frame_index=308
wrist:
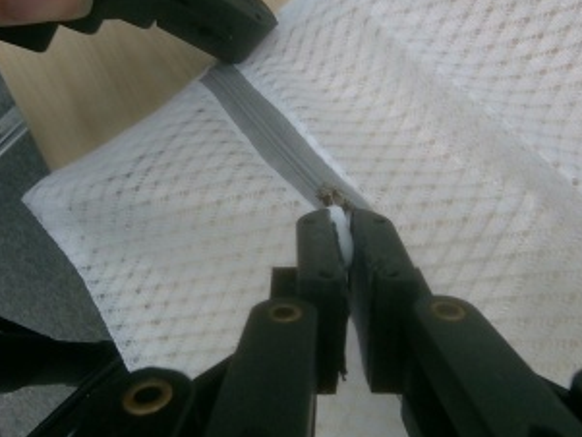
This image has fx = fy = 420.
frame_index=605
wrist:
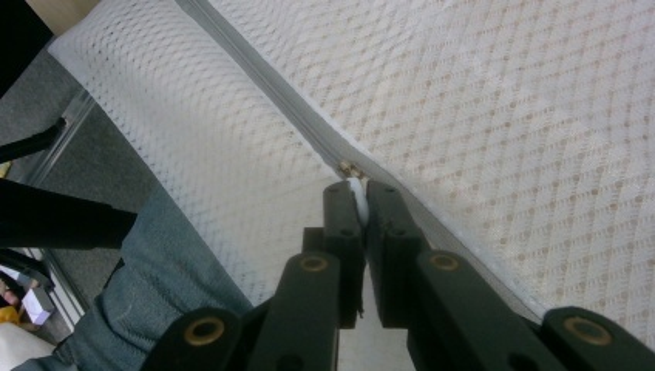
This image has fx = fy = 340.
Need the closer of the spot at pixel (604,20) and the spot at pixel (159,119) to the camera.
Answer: the spot at pixel (604,20)
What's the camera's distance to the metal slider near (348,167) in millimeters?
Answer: about 165 millimetres
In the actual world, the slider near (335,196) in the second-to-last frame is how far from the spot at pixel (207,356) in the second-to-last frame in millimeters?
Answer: about 71 millimetres
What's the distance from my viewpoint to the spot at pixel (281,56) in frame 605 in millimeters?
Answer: about 189 millimetres
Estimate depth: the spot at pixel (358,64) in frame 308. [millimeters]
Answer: about 160 millimetres
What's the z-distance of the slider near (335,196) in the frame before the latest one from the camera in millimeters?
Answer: about 147 millimetres
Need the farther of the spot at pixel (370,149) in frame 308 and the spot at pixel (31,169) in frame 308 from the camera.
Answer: the spot at pixel (31,169) in frame 308
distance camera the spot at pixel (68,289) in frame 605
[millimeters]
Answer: about 1064 millimetres
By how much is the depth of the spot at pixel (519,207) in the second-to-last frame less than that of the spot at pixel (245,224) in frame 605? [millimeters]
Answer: 41 millimetres
